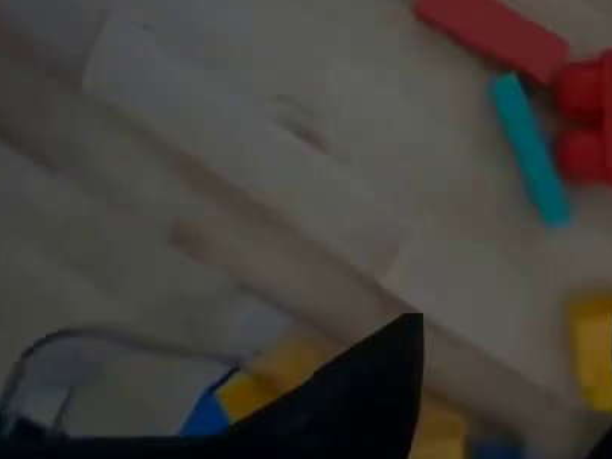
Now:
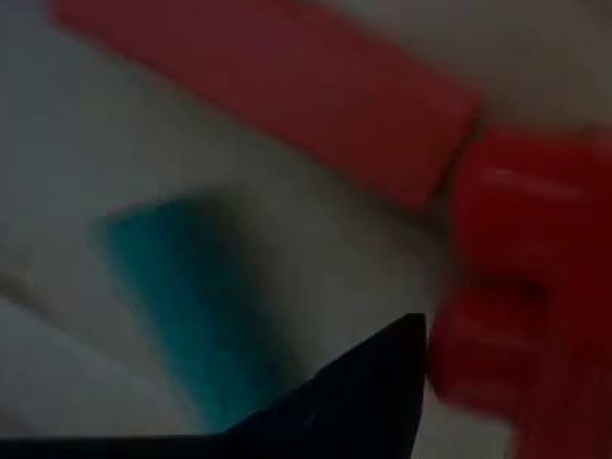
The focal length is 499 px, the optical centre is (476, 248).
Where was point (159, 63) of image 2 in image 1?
[425, 5]
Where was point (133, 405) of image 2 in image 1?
[350, 194]
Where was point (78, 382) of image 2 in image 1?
[321, 181]
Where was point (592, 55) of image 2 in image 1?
[589, 12]
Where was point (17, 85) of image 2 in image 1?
[340, 20]
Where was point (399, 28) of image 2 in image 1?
[515, 0]
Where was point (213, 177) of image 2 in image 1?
[424, 62]
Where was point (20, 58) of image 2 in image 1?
[346, 9]
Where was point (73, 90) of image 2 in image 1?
[366, 22]
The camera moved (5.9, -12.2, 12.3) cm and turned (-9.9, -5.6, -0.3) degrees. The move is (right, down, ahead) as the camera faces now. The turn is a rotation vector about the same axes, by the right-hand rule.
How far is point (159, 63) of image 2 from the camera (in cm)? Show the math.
Same point in image 1: (425, 5)
Lens distortion: small
Without the rotation = (425, 5) rotated by (9.9, 5.6, 0.3) degrees = (473, -111)
Disparity in x = 473 - 159 = 314 px
Pixels from centre = 473 - 476 = -3 px
Depth = (focal length * move right - pixels from centre * move ahead) / disparity = (499 * 5.9 - (-3) * 12.3) / 314 = (2944.1 - (-36.9)) / 314 = 2981 / 314 = 9.5 cm
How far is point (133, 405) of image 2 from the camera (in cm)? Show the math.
Same point in image 1: (350, 194)
Lens distortion: small
Without the rotation = (350, 194) rotated by (9.9, 5.6, 0.3) degrees = (398, 106)
Disparity in y = 106 - 405 = -299 px
Pixels from centre = 106 - 248 = -142 px
Depth = (focal length * move down - pixels from centre * move ahead) / disparity = (499 * (-12.2) - (-142) * 12.3) / (-299) = (-6087.8 - (-1746.6)) / (-299) = -4341.2 / (-299) = 14.5 cm
